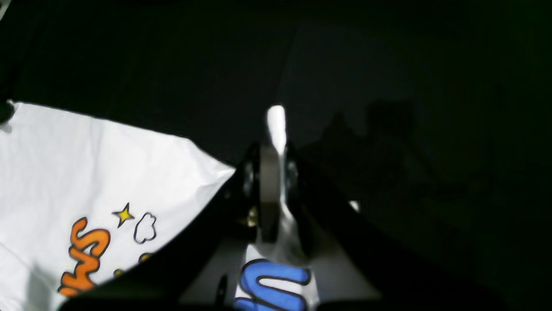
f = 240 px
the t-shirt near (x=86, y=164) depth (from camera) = 11.7 in.
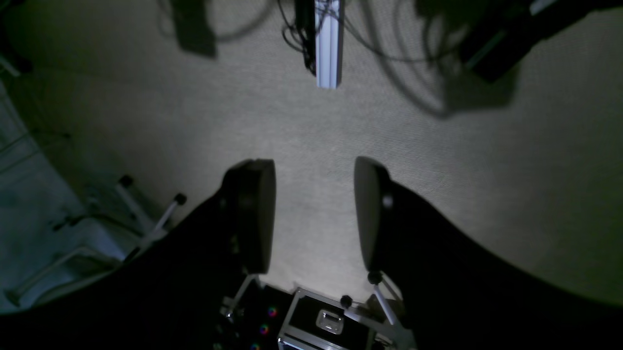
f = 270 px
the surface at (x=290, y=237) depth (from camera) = 19.9 in.
